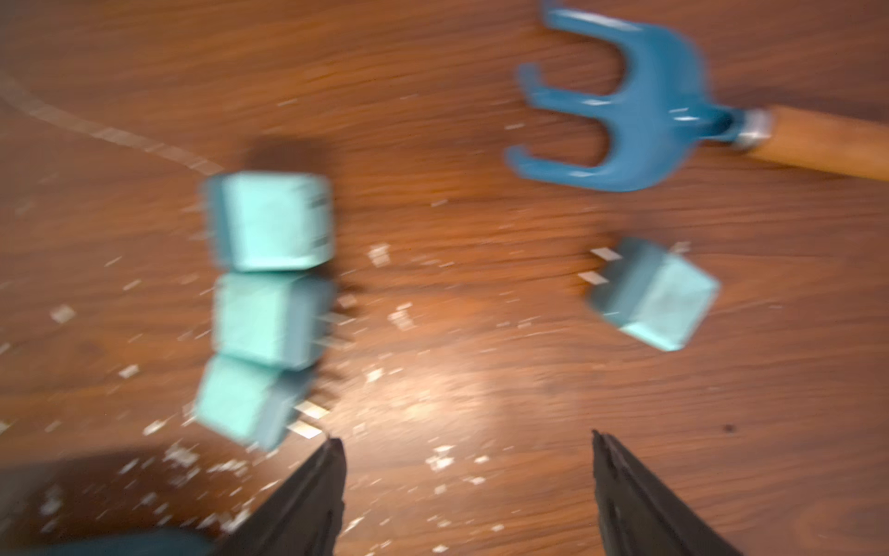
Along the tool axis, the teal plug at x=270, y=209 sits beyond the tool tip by 8.0 cm.
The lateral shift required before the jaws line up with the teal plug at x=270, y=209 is 8.7 cm left.
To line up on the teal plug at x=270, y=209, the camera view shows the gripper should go up.
